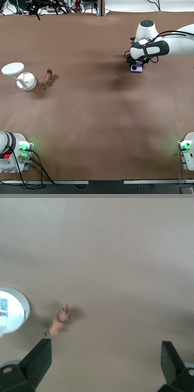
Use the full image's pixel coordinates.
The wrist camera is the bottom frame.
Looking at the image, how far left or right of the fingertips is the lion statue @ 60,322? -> 13.6 cm left, roughly.
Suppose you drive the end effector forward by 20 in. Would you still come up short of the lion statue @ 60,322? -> no
